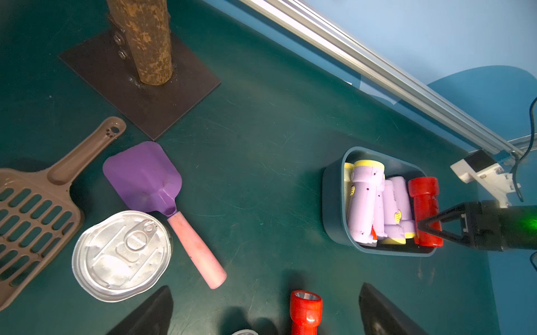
Query: How far apart sideways are the gripper tips and the silver tin can, and in what direction in cm? Roughly is fine.
Result: left 13 cm
Query: Along the gripper's forward direction, how far do the fingertips have left to the silver tin can in cm? Roughly is fine.
Result: 6 cm
Query: find the forward offset of the lavender yellow-headed flashlights from the fingertips along the gripper's axis
(Unit: cm) Roughly is fine.
Result: 18 cm
